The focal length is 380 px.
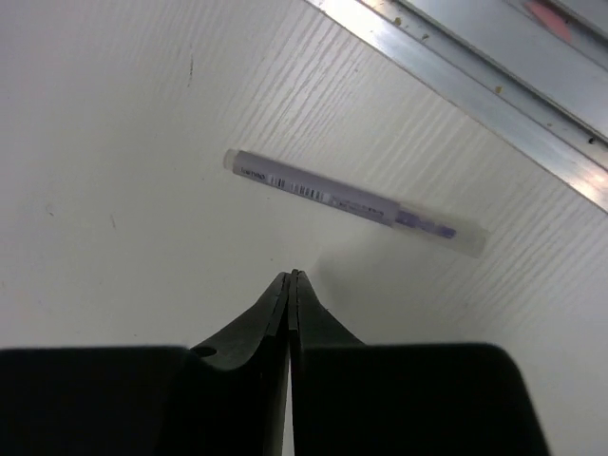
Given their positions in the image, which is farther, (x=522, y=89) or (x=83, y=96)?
(x=83, y=96)

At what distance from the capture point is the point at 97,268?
0.212 metres

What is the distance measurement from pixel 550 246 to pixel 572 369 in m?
0.059

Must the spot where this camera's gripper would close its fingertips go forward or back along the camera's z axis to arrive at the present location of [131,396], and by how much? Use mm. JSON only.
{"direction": "back", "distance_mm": 118}

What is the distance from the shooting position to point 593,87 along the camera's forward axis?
0.149 metres

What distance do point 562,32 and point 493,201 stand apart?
7.2 centimetres

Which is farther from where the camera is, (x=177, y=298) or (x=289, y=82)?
(x=177, y=298)

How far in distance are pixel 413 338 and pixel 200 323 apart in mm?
112

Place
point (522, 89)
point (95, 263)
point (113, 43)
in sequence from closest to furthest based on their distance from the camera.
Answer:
1. point (522, 89)
2. point (113, 43)
3. point (95, 263)

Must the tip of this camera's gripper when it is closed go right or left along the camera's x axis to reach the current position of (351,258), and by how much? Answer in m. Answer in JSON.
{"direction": "right", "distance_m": 0.027}

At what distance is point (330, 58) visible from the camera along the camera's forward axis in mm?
159

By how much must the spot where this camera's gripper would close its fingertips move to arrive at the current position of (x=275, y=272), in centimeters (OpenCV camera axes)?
(-1.0, 0.1, 3.9)

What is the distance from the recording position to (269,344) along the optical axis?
79 mm

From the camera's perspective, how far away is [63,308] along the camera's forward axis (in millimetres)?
225

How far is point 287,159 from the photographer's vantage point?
0.174 m

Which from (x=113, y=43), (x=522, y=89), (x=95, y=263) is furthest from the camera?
(x=95, y=263)

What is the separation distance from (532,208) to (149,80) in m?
0.183

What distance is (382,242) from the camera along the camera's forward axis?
17.3 cm

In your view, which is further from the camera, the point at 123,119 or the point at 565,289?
the point at 123,119

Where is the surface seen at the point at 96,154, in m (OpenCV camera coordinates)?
(-0.109, -0.040, 0.195)

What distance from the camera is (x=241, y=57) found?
0.549 feet

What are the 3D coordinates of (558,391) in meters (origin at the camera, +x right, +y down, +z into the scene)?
(0.117, 0.075, 0.172)

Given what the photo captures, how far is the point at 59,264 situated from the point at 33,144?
0.224 feet

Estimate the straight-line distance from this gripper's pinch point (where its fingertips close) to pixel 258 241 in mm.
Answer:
44

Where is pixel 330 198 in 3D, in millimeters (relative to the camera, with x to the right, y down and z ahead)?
(11, -15, 174)

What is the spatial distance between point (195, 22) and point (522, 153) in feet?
0.503

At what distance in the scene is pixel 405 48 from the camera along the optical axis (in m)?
0.157
